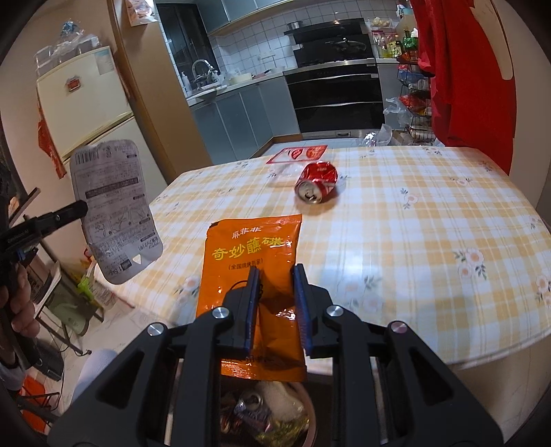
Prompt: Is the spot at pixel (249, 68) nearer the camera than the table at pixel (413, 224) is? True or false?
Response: False.

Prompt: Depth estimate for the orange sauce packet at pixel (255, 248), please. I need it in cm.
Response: Roughly 13.8 centimetres.

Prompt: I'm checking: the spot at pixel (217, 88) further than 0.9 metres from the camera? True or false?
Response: True.

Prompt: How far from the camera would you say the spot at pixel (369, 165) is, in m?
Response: Roughly 0.495 metres.

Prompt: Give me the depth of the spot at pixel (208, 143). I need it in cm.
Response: Roughly 144.7 centimetres.

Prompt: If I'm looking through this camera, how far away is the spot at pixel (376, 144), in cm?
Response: Roughly 128.7 centimetres.

